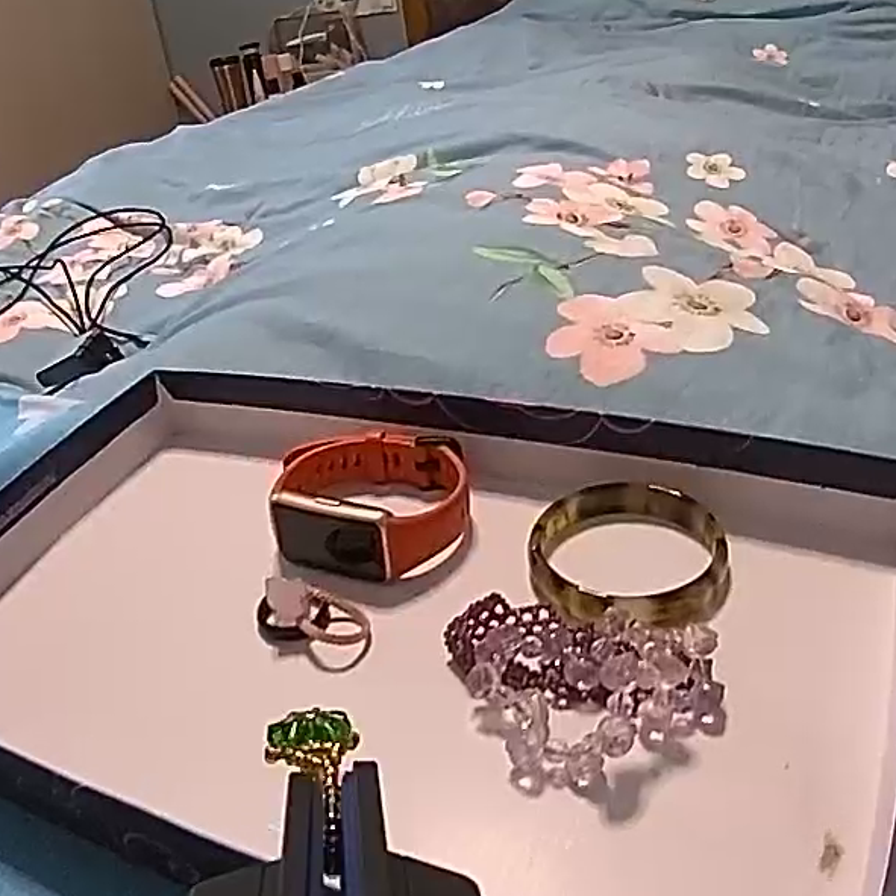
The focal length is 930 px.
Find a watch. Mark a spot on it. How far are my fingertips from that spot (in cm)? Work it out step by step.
Where the fingertips would meet: pixel (329, 827), depth ≈ 12.9 cm
Watch: pixel (346, 537), depth ≈ 28.7 cm
Ahead = object depth - fingertip depth = 28.7 - 12.9 = 15.8 cm
Right of the fingertips ≈ 0.6 cm
Down from the fingertips ≈ -4.7 cm
Straight-line distance = √(ahead² + right² + down²) = √(15.8² + 0.6² + (-4.7)²) = 16.5 cm
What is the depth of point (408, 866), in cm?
10.1
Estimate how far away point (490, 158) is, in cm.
81.2
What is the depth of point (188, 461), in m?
0.376
